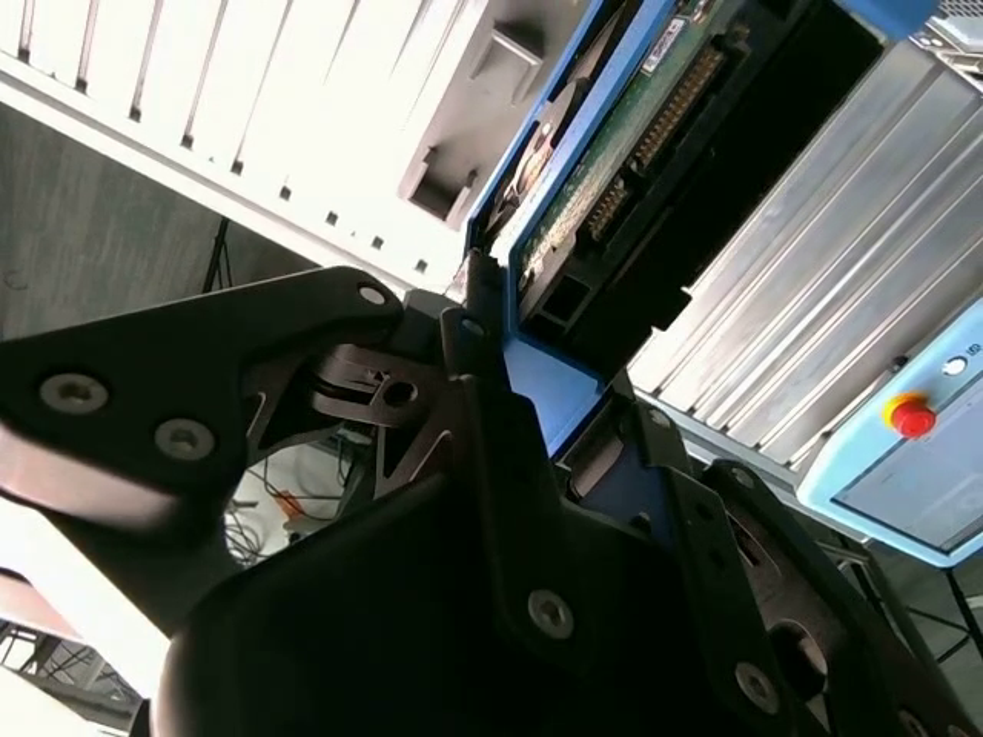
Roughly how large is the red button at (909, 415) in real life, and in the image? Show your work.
Actual span ≈ 3.7 cm
Edges: (898, 394), (920, 437)
Span in pixels = √((920 - 898)² + (437 - 394)²) = 48 px
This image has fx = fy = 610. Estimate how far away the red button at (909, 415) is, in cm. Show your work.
Distance from the camera = focal length × actual span / span in pixels = 610 × 3.7 / 48 = 47.0 cm
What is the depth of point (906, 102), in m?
0.415
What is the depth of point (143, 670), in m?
0.064
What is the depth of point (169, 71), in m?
0.431
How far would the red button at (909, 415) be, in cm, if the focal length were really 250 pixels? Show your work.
Distance from the camera = focal length × actual span / span in pixels = 250 × 3.7 / 48 = 19.3 cm
